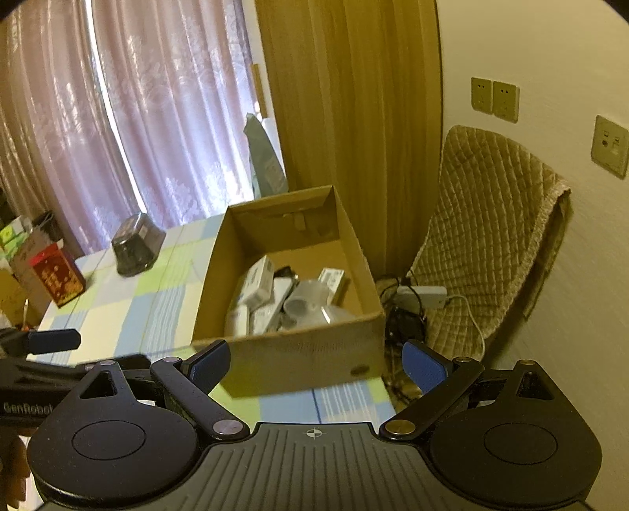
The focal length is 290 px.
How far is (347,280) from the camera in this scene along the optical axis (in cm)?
52.0

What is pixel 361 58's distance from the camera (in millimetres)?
608

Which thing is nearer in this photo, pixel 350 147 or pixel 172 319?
pixel 172 319

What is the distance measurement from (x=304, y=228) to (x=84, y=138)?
4.976ft

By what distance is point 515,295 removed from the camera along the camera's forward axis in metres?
0.532

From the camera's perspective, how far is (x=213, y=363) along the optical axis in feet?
0.354

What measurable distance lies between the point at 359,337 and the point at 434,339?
576mm

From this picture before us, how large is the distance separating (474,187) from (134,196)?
1659 millimetres

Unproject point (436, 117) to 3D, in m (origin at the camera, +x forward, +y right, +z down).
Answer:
(0.749, 0.371, -0.468)

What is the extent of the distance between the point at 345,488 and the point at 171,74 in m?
1.666

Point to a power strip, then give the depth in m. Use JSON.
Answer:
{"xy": [423, 295], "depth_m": 0.815}

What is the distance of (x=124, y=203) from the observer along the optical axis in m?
1.439

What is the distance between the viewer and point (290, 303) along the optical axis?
1.320ft

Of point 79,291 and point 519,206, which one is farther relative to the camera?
point 79,291

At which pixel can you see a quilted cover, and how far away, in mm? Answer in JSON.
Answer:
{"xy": [488, 243], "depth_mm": 616}

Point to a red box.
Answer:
(59, 281)

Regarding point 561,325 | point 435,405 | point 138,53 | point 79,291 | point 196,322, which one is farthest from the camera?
point 138,53

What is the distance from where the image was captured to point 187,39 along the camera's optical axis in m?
1.010

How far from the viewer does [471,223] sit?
67.0 centimetres

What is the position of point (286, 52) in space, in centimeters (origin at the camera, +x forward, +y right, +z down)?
(56.8, -6.9, -53.6)
